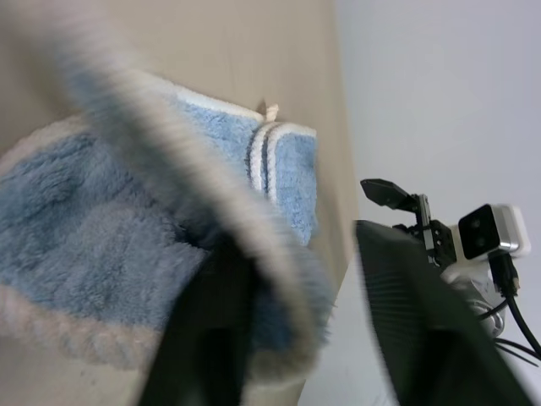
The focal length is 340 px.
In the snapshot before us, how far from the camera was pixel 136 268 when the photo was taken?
8.9 centimetres

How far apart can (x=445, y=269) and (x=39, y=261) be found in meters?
0.318

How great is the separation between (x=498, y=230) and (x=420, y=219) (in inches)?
2.81

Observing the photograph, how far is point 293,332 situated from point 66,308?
61mm

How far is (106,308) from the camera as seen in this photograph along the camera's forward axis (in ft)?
0.287

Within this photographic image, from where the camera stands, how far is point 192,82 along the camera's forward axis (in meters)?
0.200

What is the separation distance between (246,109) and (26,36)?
0.144 meters

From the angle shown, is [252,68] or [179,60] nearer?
[179,60]

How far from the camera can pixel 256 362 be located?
0.256 ft

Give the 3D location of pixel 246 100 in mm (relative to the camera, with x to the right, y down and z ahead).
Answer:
(-19, -81, 259)

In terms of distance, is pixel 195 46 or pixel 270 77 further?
pixel 270 77

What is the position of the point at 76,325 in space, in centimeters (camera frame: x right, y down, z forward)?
(-5.3, 3.3, 8.9)

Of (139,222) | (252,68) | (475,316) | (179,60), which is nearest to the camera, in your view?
(475,316)

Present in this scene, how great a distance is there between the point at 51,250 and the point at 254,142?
165mm

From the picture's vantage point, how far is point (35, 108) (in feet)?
0.334

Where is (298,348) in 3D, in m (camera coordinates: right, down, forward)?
(0.006, 0.034, 0.078)

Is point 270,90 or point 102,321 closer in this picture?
point 102,321

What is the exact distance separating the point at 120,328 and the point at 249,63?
241 mm

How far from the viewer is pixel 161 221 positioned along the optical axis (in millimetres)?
97

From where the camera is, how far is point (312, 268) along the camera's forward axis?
0.078 meters

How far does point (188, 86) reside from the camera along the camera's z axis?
0.640ft

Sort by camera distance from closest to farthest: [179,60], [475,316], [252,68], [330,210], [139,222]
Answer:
[475,316]
[139,222]
[179,60]
[252,68]
[330,210]

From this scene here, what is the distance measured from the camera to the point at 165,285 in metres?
0.086
